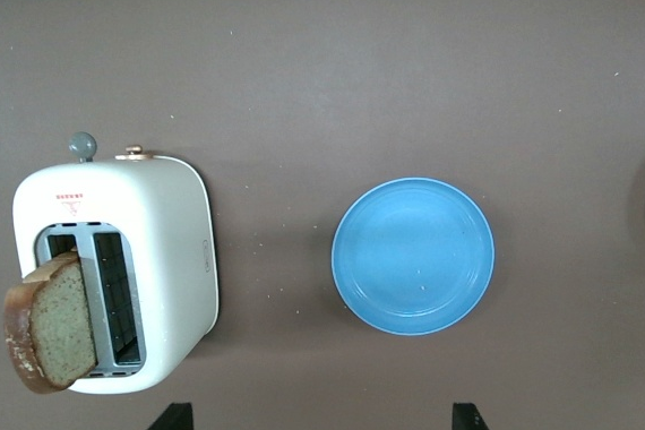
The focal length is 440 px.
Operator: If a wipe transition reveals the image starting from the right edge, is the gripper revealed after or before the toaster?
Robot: before
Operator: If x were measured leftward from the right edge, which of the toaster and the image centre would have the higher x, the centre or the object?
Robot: the object
